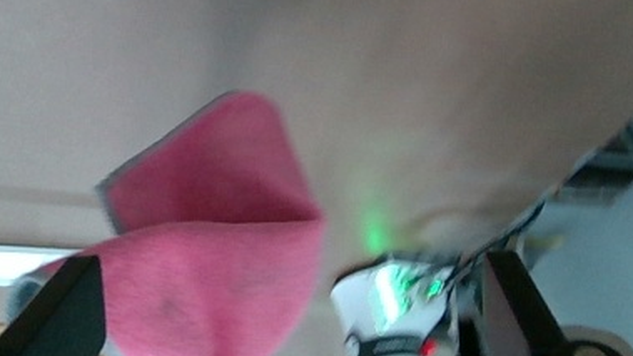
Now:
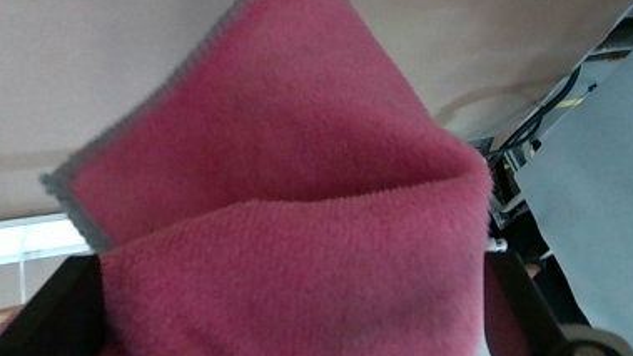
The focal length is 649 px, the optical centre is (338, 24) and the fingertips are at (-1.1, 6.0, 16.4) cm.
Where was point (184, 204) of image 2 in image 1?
[167, 215]
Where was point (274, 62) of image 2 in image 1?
[228, 142]
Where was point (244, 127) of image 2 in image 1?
[205, 177]
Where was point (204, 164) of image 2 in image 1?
[180, 194]
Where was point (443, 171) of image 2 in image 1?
[304, 216]
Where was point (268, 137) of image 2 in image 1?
[217, 185]
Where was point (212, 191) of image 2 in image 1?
[183, 210]
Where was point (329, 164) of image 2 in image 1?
[248, 206]
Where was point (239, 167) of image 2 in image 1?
[199, 199]
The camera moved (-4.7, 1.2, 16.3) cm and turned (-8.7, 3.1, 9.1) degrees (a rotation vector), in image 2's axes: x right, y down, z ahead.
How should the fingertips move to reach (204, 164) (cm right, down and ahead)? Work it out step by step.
Same point in image 1: (180, 194)
Lens distortion: small
Corrected for the turn = (180, 194) rotated by (8.7, -3.1, -9.1) degrees = (169, 119)
Shift in y = 119 - 164 = -45 px
Pixels from centre = 119 - 24 = 95 px
Depth = (focal length * move down - pixels from centre * move ahead) / shift = (649 * 1.2 - 95 * 16.3) / (-45) = (778.8 - 1548.5) / (-45) = -769.7 / (-45) = 17.1 cm
Right of the camera = (x - centre x) * depth / focal length = (204 - 338) * 17.1 / 649 = -3.5 cm
Down from the camera = (y - centre y) * depth / focal length = (164 - 24) * 17.1 / 649 = 3.7 cm
From the fingertips = (right, down, depth) - fingertips = (-3.5, 3.7, 17.1) - (-1.1, 6.0, 16.4) = (-2.4, -2.3, 0.7) cm
Would the fingertips close on that exact spot? no
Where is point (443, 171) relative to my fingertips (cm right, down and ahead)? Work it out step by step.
Same point in image 1: (304, 216)
Lens distortion: small
Corrected for the turn = (304, 216) rotated by (8.7, -3.1, -9.1) degrees = (293, 119)
Shift in x = 293 - 443 = -150 px
Pixels from centre = 293 - 338 = -45 px
Depth = (focal length * move right - pixels from centre * move ahead) / shift = (649 * (-4.7) - (-45) * 16.3) / (-150) = (-3050.3 - (-733.5)) / (-150) = -2316.8 / (-150) = 15.4 cm
Right of the camera = (x - centre x) * depth / focal length = (443 - 338) * 15.4 / 649 = 2.5 cm
Down from the camera = (y - centre y) * depth / focal length = (171 - 24) * 15.4 / 649 = 3.5 cm
From the fingertips = (right, down, depth) - fingertips = (2.5, 3.5, 15.4) - (-1.1, 6.0, 16.4) = (3.6, -2.5, -1.0) cm
Would the fingertips close on that exact spot? no
